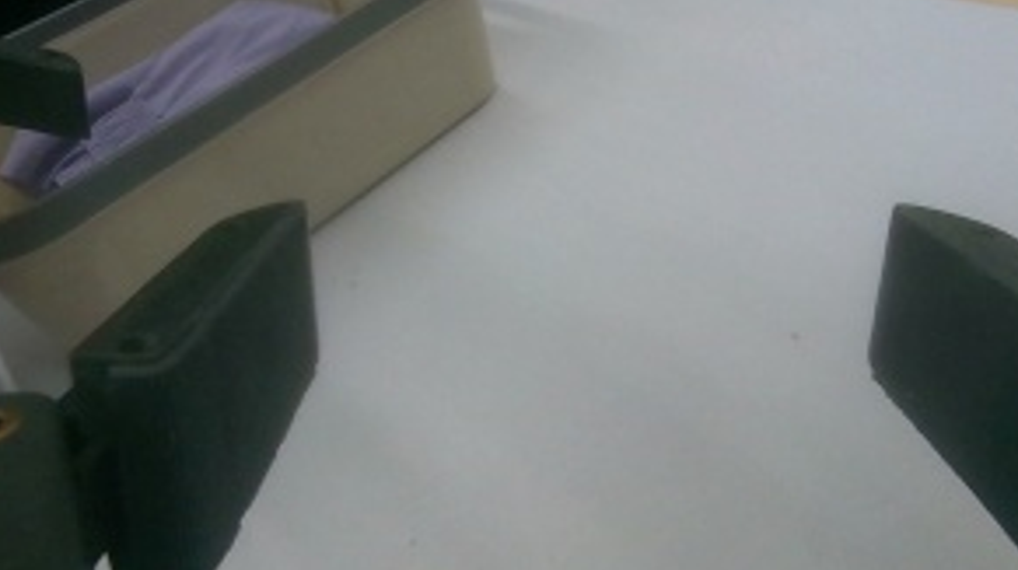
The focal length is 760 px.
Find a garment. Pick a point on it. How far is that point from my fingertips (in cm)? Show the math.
Where the fingertips would meet: pixel (583, 236), depth ≈ 11.2 cm
Garment: pixel (260, 29), depth ≈ 46.4 cm
Forward = object depth - fingertip depth = 46.4 - 11.2 = 35.2 cm
Right of the fingertips ≈ -16.9 cm
Down from the fingertips ≈ -10.6 cm
Total distance = √(forward² + right² + down²) = √(35.2² + (-16.9)² + (-10.6)²) = 40.5 cm
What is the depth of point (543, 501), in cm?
23.7
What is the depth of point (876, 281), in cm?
27.2
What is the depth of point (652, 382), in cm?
26.1
